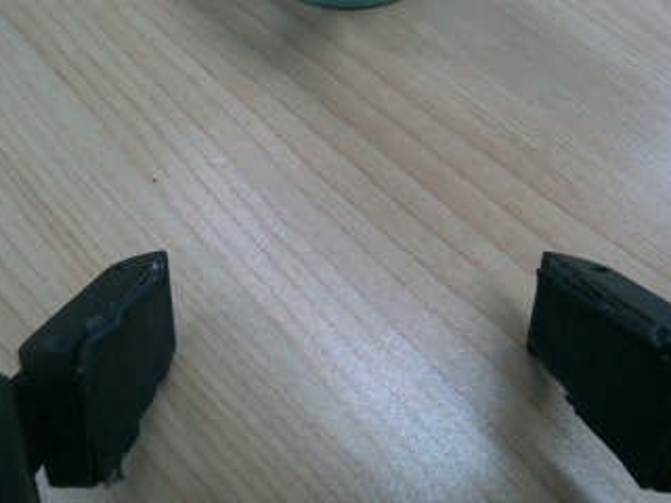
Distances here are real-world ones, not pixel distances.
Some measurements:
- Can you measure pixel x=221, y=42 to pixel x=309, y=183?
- 6.5cm
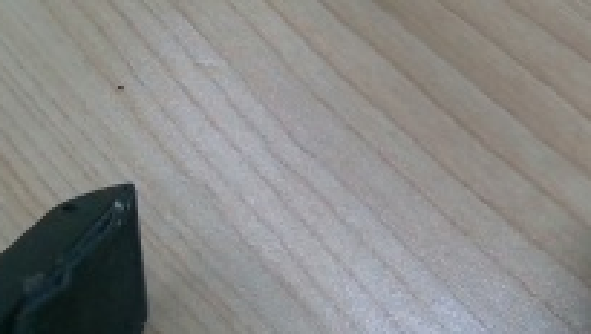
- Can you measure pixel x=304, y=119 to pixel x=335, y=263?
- 3.0cm
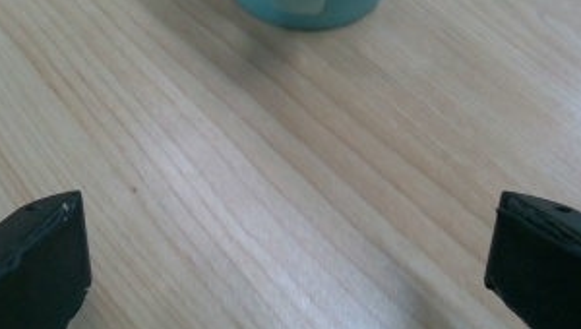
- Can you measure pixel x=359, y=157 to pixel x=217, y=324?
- 6.9cm
